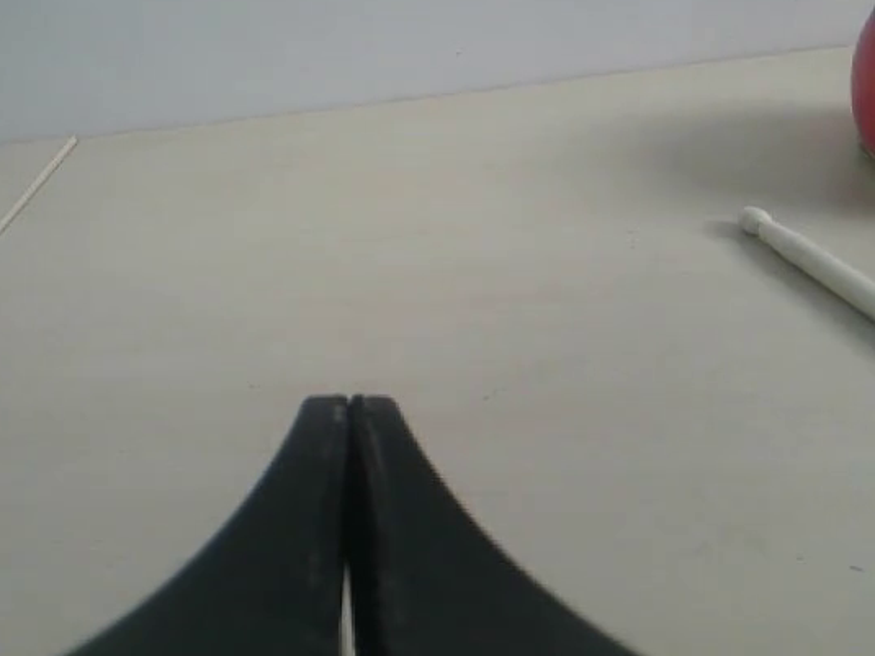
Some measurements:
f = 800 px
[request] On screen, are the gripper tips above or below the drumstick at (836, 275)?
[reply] In the photo, the gripper tips are below the drumstick at (836, 275).
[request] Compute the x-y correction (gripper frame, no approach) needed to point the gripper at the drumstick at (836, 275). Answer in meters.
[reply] It's 0.238 meters right and 0.084 meters down.
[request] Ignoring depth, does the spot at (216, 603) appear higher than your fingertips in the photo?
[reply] No.
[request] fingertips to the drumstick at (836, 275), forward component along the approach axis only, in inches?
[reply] The drumstick at (836, 275): 10.5 inches.
